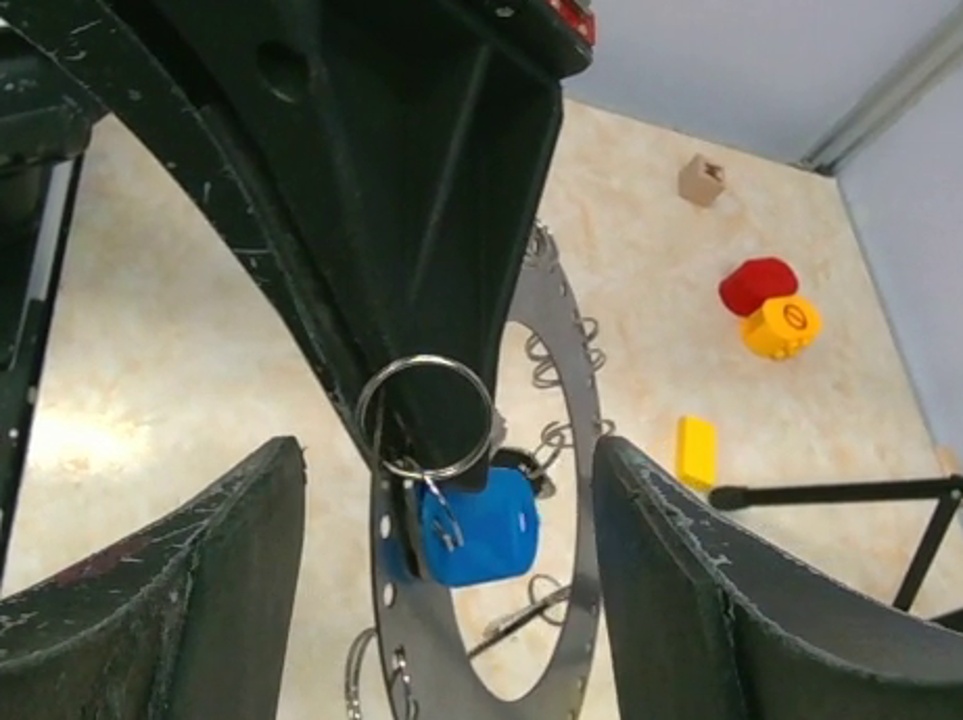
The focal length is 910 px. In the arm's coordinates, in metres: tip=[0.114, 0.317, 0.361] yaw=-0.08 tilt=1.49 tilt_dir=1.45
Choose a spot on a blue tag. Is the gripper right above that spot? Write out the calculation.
Blue tag: pixel (481, 522)
Spot straight below the gripper: (430, 478)
Offset right in the image ≈ 0.015 m
Offset up in the image ≈ -0.002 m
Image right, in the arm's axes = (cos(yaw), sin(yaw)) = (cos(-0.08), sin(-0.08)) = (0.997, -0.080)
Image up, in the arm's axes = (-sin(yaw), cos(yaw)) = (0.080, 0.997)
Move = offset right × image right + offset up × image up = 0.015 × (0.997, -0.080) + (-0.002) × (0.080, 0.997) = (0.015, -0.003) m
Goal = tip + move = (0.114, 0.317) + (0.015, -0.003) = (0.129, 0.314) m
Distance to move = √(0.015² + (-0.003)²) = 0.015 m
Lined up (within 0.02 m)? 0.015 < 0.02, so yes
